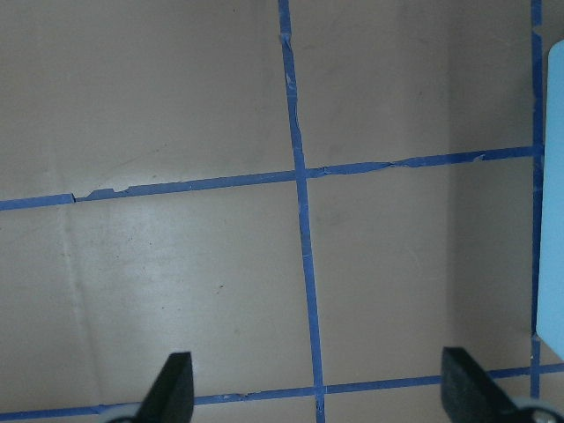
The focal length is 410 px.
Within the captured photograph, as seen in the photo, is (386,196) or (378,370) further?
(378,370)

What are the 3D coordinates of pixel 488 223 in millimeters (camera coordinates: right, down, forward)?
(207, 15, 419)

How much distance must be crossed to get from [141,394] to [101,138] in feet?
0.93

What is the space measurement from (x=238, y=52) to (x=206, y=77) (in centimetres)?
3.8

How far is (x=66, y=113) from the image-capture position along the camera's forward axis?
1.308 feet

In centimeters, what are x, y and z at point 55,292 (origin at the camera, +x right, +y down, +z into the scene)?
(-24.6, 8.9, 43.2)

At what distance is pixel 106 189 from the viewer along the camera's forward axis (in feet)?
1.35

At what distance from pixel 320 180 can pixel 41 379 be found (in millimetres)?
379

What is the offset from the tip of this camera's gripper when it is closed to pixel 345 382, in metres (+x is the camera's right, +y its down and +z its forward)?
(0.054, 0.132, 0.291)

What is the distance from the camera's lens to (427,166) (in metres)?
0.41

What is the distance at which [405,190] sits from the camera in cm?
41.3

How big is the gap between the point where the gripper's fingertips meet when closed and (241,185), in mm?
272

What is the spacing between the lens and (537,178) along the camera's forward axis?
16.15 inches

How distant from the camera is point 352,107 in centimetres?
39.8

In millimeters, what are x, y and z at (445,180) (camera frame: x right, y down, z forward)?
(159, -29, 411)

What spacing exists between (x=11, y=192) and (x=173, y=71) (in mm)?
207

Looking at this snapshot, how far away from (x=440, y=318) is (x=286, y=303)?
166 millimetres

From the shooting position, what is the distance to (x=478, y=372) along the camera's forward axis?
124 millimetres

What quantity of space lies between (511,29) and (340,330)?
34.5cm

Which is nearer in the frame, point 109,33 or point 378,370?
point 109,33

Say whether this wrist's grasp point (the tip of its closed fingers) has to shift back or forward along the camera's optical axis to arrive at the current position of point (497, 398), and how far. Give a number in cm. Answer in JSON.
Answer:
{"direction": "back", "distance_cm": 4.9}

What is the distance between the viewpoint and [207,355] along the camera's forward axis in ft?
1.46

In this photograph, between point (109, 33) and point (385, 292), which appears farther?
point (385, 292)

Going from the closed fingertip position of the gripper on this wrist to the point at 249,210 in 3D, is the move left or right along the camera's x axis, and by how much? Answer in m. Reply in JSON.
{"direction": "left", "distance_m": 0.049}

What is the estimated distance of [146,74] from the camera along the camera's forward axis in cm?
39.2
